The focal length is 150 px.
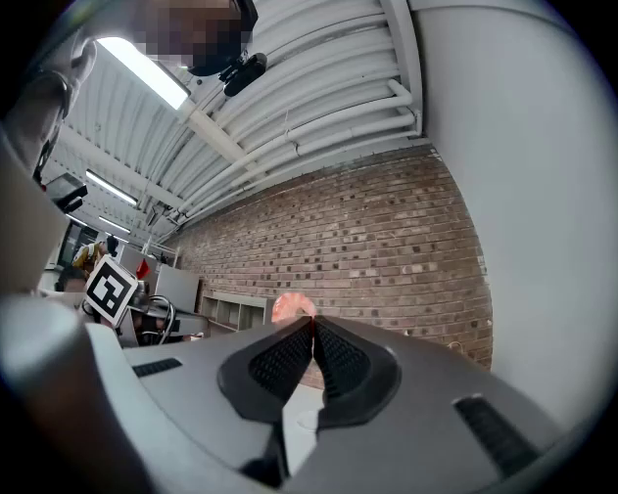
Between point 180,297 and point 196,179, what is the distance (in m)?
1.854

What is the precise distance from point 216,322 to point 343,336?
1.429 metres

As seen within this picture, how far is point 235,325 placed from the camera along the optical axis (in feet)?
3.675

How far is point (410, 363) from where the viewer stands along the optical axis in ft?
0.147

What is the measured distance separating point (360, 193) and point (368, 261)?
55.4 centimetres

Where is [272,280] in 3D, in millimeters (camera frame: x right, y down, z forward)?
(-293, 270, 1169)

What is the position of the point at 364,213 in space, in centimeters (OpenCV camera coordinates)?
(40.0, -23.9, 101.1)

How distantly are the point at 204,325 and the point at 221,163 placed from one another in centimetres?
224.8

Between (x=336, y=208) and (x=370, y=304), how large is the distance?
29.02 inches

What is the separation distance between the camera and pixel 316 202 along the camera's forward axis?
4.099ft

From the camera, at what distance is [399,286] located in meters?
0.760

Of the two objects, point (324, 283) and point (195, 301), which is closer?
point (324, 283)

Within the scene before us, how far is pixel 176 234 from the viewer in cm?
301.9

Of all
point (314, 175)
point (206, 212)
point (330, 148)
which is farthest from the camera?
point (206, 212)

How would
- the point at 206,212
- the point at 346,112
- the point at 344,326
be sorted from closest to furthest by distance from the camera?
the point at 344,326 < the point at 346,112 < the point at 206,212

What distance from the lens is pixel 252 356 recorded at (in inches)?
2.09

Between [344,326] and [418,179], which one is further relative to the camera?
[418,179]

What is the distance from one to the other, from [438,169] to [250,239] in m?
1.808

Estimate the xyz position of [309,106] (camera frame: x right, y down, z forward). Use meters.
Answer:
(-0.005, -1.319, 1.070)

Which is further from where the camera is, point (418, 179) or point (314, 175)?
point (314, 175)

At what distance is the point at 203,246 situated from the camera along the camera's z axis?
1.980m

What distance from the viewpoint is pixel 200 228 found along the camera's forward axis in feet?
7.484

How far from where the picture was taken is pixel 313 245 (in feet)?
3.643
